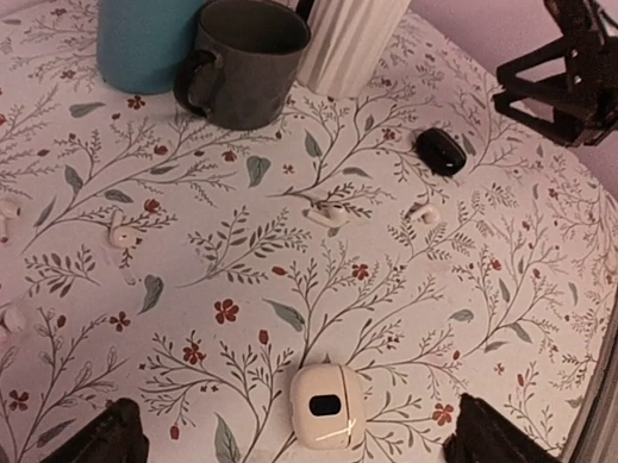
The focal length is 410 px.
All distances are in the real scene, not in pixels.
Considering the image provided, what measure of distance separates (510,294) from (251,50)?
0.319m

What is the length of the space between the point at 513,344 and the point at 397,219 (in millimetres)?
150

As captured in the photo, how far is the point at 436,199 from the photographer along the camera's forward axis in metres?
0.367

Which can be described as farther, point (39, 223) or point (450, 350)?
point (450, 350)

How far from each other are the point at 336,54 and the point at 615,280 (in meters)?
0.423

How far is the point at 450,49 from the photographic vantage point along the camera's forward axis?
21.86 inches

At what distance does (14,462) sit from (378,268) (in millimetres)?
283

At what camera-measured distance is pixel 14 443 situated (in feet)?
0.555

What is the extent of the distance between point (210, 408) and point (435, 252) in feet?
0.714

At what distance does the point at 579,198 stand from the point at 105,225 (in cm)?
54.7

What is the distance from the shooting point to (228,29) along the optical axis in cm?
31.0

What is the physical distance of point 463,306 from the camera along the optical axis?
0.313 metres

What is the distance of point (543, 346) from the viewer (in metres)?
0.318

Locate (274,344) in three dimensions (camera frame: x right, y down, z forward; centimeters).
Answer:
(-2.2, 7.3, 25.3)

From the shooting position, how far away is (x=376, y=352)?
27.1cm

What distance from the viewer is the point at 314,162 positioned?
34.4 cm

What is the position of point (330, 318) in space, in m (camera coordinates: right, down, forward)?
(0.015, 0.060, 0.274)

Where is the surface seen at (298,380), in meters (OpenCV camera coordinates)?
(-0.006, 0.089, 0.231)

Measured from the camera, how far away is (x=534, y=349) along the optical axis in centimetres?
31.3

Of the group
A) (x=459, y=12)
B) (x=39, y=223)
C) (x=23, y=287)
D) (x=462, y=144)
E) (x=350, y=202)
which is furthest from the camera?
(x=459, y=12)

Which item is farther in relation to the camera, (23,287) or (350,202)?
(350,202)

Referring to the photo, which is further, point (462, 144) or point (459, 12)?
point (459, 12)

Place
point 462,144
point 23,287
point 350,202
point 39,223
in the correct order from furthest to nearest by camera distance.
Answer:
point 462,144 > point 350,202 > point 39,223 > point 23,287
